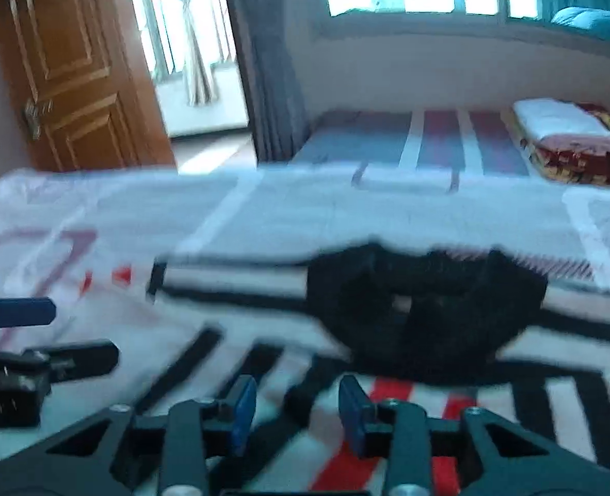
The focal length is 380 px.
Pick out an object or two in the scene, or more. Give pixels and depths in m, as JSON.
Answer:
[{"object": "black collar", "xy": [420, 316], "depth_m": 0.214}, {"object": "pink patterned bed sheet", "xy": [100, 213], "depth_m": 0.434}, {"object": "small white sweater", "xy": [432, 340], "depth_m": 0.199}, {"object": "wooden door", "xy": [65, 63], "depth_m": 1.558}]

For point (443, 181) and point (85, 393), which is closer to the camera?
point (85, 393)

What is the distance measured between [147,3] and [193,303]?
398.3 cm

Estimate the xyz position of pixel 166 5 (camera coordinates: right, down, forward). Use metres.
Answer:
(-1.318, -2.445, 3.099)

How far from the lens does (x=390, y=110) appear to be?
5.682 ft

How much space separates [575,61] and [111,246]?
1927 mm

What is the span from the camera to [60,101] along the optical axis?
1579mm

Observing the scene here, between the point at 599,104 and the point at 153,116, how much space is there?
245.7cm

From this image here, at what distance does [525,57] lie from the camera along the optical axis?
1.390m

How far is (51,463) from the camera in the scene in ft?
0.181

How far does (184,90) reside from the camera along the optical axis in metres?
3.446

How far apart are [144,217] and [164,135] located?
7.141ft

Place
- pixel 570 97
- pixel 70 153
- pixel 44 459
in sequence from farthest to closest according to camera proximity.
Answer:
pixel 70 153
pixel 570 97
pixel 44 459

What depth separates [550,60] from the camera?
1.347 m

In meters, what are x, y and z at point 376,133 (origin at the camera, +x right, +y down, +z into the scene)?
(0.281, -0.457, 1.466)

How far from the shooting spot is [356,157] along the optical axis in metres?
1.270

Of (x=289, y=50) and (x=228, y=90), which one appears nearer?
(x=289, y=50)

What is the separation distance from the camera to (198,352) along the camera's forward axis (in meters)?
0.215
